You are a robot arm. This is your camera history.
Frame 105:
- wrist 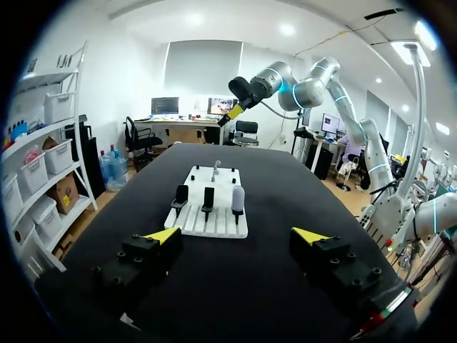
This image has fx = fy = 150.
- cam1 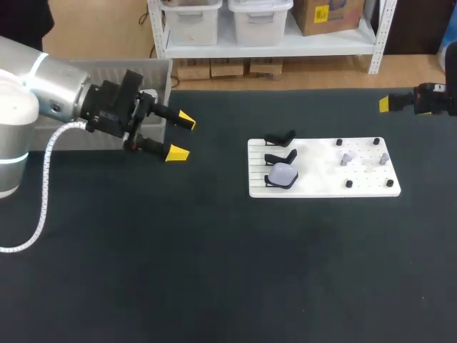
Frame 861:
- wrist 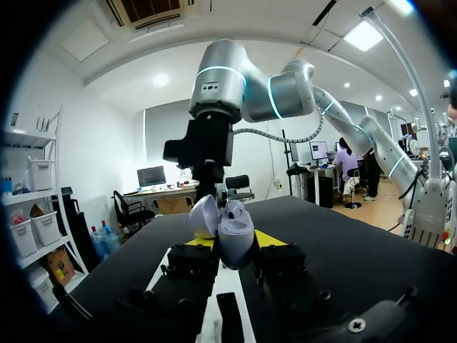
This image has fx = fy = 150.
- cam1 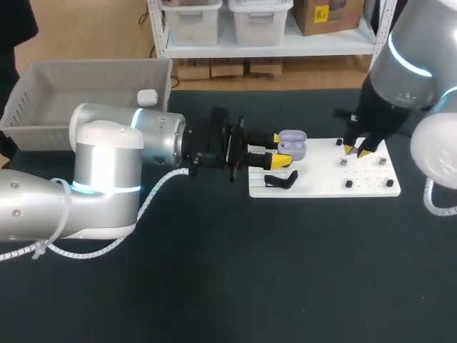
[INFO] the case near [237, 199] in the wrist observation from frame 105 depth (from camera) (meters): 0.28
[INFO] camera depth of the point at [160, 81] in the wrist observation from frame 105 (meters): 2.41
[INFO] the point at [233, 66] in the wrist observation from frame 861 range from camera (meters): 0.22
